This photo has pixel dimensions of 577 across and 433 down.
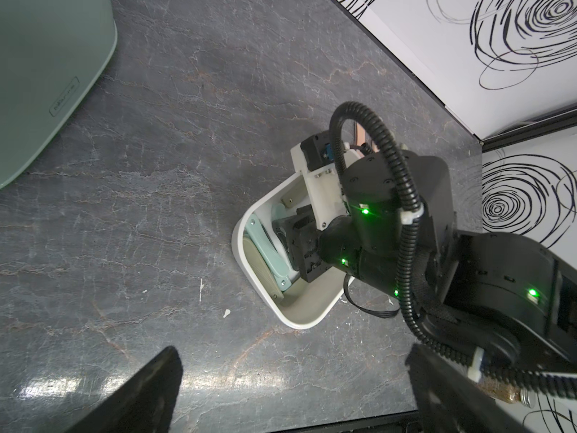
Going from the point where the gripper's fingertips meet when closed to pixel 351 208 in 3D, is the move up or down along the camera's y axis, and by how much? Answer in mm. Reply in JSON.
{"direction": "up", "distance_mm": 56}

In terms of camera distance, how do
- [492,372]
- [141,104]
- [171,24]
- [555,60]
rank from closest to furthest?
[492,372]
[141,104]
[171,24]
[555,60]

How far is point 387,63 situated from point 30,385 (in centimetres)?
74.3

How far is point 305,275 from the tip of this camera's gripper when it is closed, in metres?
0.173

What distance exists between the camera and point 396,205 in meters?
0.150

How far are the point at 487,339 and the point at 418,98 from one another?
0.628 m

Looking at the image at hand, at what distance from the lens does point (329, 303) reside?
1.039 feet

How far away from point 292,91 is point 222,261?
283 mm

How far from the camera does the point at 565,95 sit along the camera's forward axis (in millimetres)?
660

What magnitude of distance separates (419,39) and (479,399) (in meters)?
0.736

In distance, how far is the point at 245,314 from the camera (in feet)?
1.061

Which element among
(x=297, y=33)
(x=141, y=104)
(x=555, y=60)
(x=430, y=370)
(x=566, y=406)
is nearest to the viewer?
(x=430, y=370)

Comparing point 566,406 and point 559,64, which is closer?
point 566,406

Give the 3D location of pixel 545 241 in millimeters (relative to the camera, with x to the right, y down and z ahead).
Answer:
(710, 65, 651)

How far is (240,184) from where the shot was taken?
0.341 metres

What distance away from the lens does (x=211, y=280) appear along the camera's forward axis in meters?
0.307

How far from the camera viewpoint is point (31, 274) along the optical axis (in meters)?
0.226

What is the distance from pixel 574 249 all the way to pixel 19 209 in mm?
1056

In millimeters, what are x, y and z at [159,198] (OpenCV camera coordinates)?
(-152, -20, 288)

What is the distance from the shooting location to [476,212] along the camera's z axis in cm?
71.8

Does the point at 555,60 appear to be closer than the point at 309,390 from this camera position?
No

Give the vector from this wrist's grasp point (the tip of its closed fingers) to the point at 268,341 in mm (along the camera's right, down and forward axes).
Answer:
(-30, 112, 241)

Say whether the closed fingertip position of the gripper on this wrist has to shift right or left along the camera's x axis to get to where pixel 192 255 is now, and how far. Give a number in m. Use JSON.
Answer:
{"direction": "left", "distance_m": 0.120}

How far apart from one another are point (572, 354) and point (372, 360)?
0.349 metres

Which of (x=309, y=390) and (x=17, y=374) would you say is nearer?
(x=17, y=374)

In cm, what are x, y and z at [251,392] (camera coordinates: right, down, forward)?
(-4.8, 21.6, 31.6)

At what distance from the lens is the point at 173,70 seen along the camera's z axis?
0.313 m
